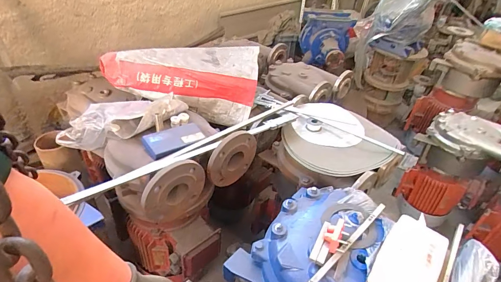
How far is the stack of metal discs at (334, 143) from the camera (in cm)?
106.2
